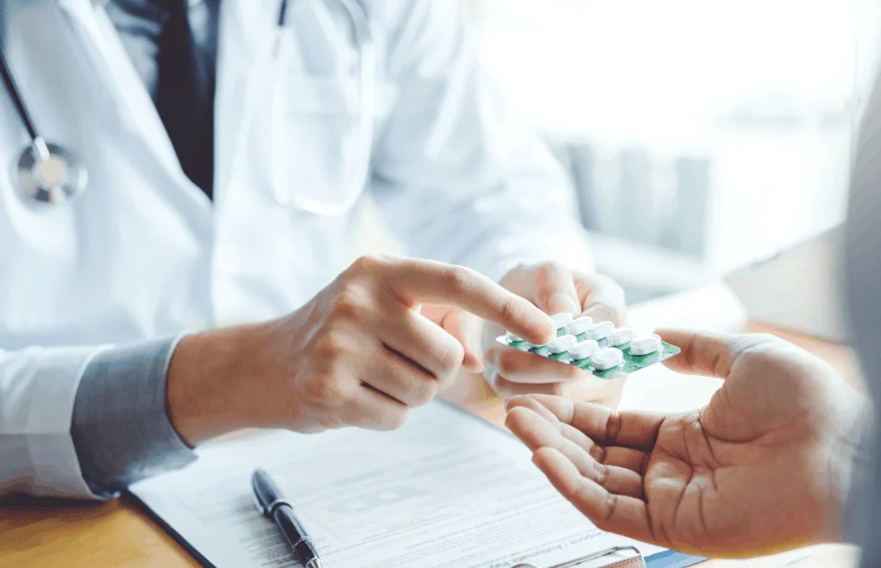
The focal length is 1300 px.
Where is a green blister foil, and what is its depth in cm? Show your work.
Location: (607, 373)
Opposite edges: (496, 340), (675, 355)
Span in the image = sqrt((675 - 496)^2 + (355 - 340)^2) = 180 px
Physical span ≈ 8.7 cm
Depth = focal length * physical span / span in the image = 1300 * 8.7 / 180 = 62.8 cm
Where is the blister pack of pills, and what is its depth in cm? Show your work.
Location: (597, 347)
Opposite edges: (497, 337), (677, 354)
Span in the image = sqrt((677 - 497)^2 + (354 - 337)^2) = 181 px
Physical span ≈ 8.8 cm
Depth = focal length * physical span / span in the image = 1300 * 8.8 / 181 = 63.2 cm
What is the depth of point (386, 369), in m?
0.66
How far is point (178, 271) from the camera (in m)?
0.85
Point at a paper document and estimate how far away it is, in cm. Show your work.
Location: (378, 498)
Opposite edges: (133, 491), (656, 547)
Span in the image = sqrt((656 - 133)^2 + (547 - 491)^2) = 526 px
Physical span ≈ 27.4 cm
Depth = focal length * physical span / span in the image = 1300 * 27.4 / 526 = 67.7 cm
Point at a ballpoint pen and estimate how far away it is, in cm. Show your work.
Location: (283, 519)
Opposite edges: (254, 472), (316, 567)
Span in the image = sqrt((316 - 254)^2 + (567 - 472)^2) = 113 px
Physical span ≈ 5.7 cm
Depth = focal length * physical span / span in the image = 1300 * 5.7 / 113 = 65.6 cm
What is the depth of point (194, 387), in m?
0.70
